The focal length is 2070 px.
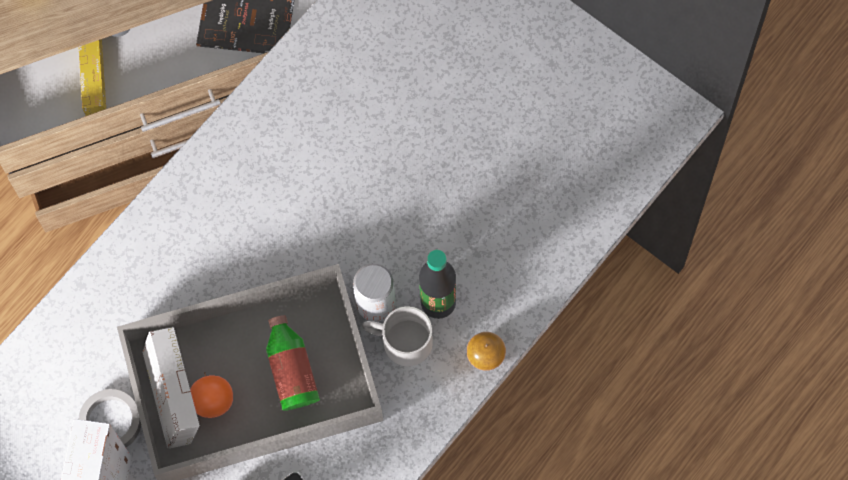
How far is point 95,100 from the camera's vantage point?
4.008 m

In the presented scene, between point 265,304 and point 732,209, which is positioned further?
point 732,209

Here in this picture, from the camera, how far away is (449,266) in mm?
3347

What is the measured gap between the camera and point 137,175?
440.8cm

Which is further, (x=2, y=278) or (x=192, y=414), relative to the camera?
(x=2, y=278)

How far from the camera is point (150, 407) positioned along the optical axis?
3442mm

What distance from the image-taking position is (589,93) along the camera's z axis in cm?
361.4

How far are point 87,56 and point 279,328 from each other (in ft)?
2.998

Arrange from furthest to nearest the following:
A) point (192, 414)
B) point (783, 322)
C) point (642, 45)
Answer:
point (783, 322) → point (642, 45) → point (192, 414)

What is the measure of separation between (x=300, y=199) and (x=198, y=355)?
1.060 feet

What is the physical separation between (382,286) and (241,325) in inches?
10.65

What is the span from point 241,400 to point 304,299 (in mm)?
202

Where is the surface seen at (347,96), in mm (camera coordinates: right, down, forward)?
(-134, -250, 3620)

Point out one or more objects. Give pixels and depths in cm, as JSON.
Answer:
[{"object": "mug", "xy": [404, 335], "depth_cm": 347.3}, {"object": "bottle", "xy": [290, 366], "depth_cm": 337.4}]

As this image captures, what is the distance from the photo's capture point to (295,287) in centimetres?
346.5

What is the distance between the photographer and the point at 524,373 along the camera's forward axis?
4.374m

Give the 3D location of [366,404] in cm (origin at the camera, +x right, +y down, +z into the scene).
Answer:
(-9.5, 27.3, 343.7)

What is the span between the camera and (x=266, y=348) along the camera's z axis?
3401 millimetres
